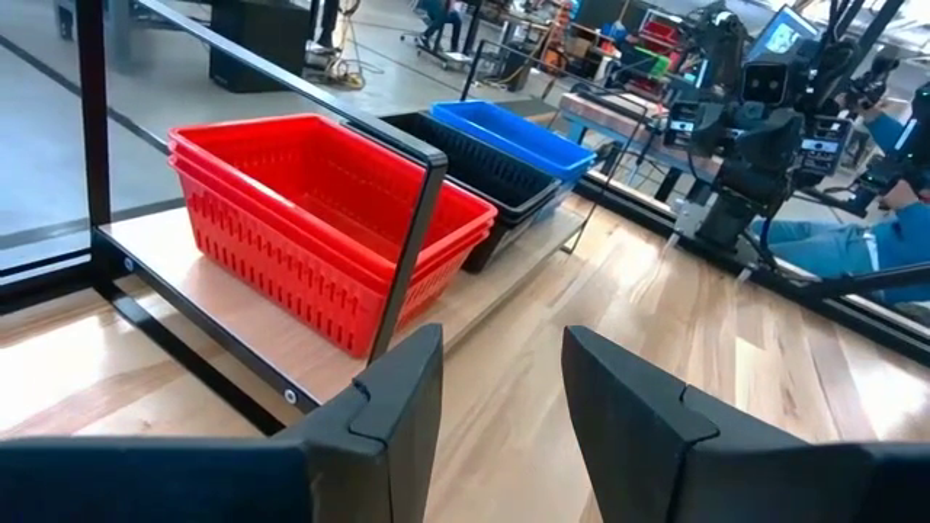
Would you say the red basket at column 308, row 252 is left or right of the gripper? left
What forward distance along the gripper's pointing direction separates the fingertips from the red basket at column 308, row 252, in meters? 0.112 m
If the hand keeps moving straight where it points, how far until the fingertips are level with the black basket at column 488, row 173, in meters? 0.336 m
